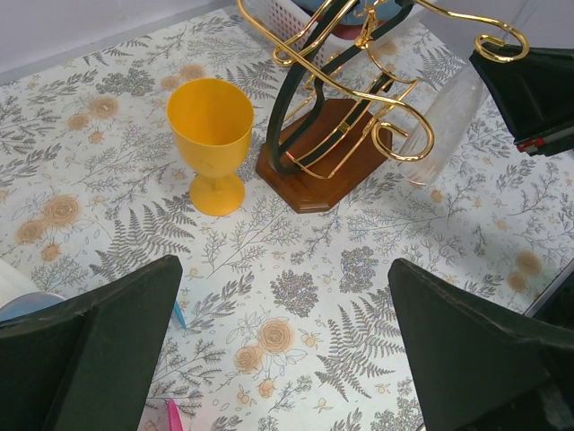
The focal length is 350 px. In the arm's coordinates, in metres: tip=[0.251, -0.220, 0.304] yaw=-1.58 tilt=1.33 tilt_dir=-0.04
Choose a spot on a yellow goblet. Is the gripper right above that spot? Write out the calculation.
Yellow goblet: pixel (210, 112)
Where the gripper would land: (245, 344)
Error right in the picture ≈ -0.058 m
Error up in the picture ≈ 0.221 m
Picture right, in the arm's axes = (cos(yaw), sin(yaw)) = (cos(-1.58), sin(-1.58)) = (-0.009, -1.000)
Picture up, in the arm's axes = (-sin(yaw), cos(yaw)) = (1.000, -0.009)
Move = error right × picture right + error up × picture up = -0.058 × (-0.009, -1.000) + 0.221 × (1.000, -0.009) = (0.222, 0.056) m
New position = tip + move = (0.251, -0.220) + (0.222, 0.056) = (0.473, -0.164) m
Length of the move = √(0.222² + 0.056²) = 0.229 m
Lined up (within 0.02 m)? 0.229 ≥ 0.02, so no
